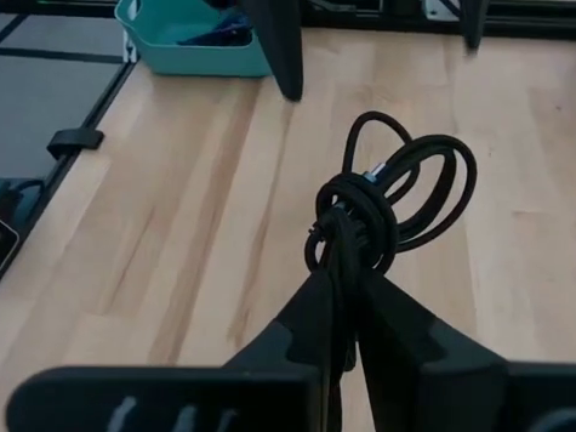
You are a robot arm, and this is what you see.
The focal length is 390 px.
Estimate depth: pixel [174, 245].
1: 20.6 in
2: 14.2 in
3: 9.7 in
2
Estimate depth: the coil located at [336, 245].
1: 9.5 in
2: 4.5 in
2
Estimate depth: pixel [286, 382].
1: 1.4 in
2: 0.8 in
1
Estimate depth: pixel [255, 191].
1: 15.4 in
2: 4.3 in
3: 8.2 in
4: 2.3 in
1
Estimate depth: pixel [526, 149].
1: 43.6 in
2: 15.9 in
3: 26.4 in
2
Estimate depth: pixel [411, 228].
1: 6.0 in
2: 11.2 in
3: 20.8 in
1
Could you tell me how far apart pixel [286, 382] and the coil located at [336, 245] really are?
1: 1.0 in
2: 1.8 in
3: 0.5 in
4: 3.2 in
4
